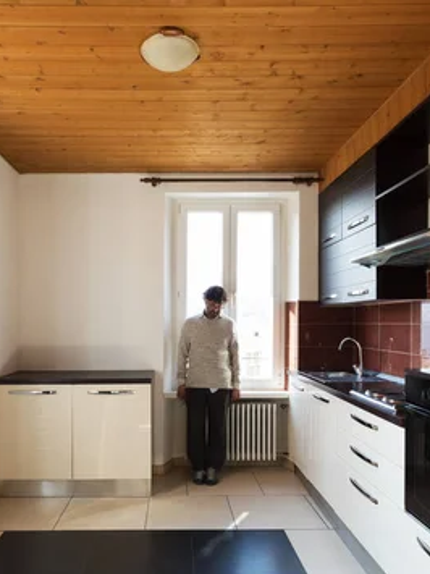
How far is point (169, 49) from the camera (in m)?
2.002
